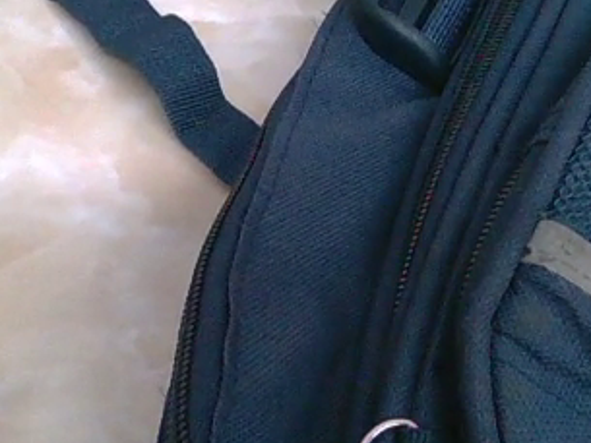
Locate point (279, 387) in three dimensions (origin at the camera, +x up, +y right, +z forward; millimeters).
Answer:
(-28, -3, 126)

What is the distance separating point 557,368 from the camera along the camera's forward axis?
0.111 m

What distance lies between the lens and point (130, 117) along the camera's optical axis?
0.228 meters

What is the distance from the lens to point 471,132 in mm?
146

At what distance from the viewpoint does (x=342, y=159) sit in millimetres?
157

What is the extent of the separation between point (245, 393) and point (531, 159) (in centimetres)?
6.1

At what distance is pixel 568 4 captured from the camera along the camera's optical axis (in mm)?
165

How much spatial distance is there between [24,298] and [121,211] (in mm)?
36

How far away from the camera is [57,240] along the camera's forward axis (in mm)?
194

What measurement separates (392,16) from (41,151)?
0.343 feet

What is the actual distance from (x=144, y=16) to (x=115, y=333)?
0.117m

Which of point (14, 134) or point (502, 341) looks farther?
point (14, 134)

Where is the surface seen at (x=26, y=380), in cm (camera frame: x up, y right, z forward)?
(-3.6, -6.0, 16.6)

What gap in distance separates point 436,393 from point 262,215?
0.049 meters

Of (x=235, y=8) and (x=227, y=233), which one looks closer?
(x=227, y=233)

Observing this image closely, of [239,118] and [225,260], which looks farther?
[239,118]

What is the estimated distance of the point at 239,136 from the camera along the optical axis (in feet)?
0.722

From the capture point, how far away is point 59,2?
260mm

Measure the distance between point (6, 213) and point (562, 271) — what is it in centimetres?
14.2

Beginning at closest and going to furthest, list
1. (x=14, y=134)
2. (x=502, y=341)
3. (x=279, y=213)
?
(x=502, y=341) → (x=279, y=213) → (x=14, y=134)

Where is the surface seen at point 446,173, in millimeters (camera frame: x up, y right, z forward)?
(9, 27, 141)

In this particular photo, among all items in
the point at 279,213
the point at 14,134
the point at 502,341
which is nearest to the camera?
the point at 502,341

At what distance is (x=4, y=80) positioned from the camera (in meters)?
0.235
